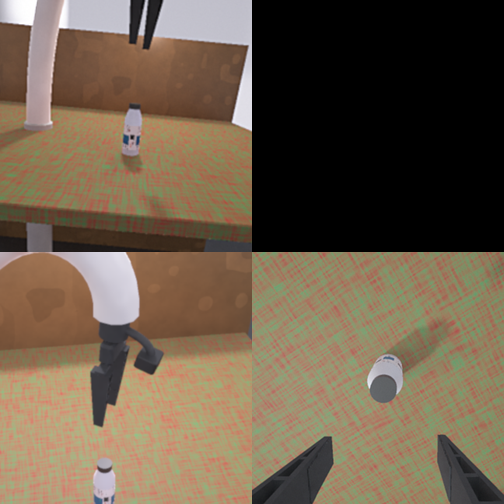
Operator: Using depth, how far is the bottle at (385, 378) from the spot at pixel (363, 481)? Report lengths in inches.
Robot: 10.4 inches
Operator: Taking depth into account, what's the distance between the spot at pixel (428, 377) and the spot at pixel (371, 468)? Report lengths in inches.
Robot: 7.7 inches
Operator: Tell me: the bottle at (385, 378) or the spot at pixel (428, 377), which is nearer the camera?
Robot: the bottle at (385, 378)
